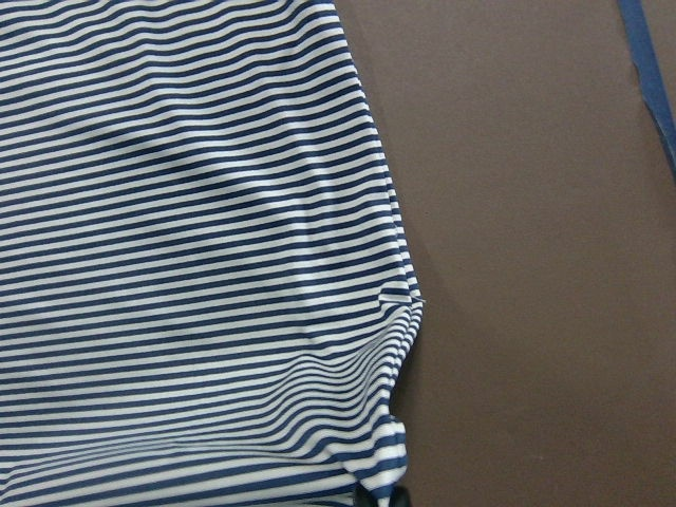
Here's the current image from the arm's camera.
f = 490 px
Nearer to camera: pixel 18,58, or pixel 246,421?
pixel 246,421

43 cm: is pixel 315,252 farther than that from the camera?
No.

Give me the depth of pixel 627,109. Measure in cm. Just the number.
22

